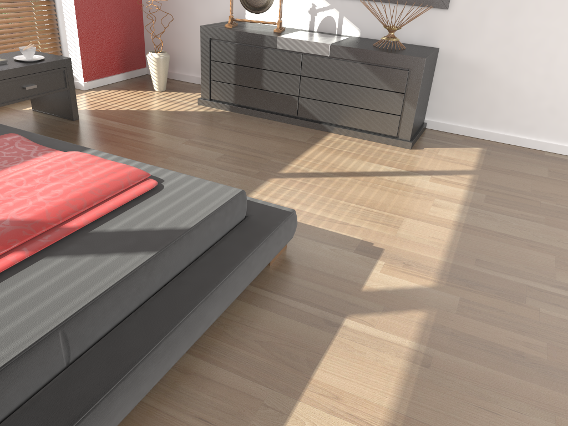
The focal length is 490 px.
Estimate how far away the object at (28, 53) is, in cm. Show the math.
Edges: (18, 49), (36, 49)
True size ≈ 10.9 cm
Size in pixels = 36 − 18 = 18 px
Distance from the camera = focal length × true size ÷ size in pixels = 490 × 10.9 ÷ 18 = 296.7 cm
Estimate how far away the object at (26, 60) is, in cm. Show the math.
Edges: (13, 58), (44, 57)
True size ≈ 19.9 cm
Size in pixels = √((44 − 13)² + (58 − 57)²) = 31 px
Distance from the camera = focal length × true size ÷ size in pixels = 490 × 19.9 ÷ 31 = 314.5 cm
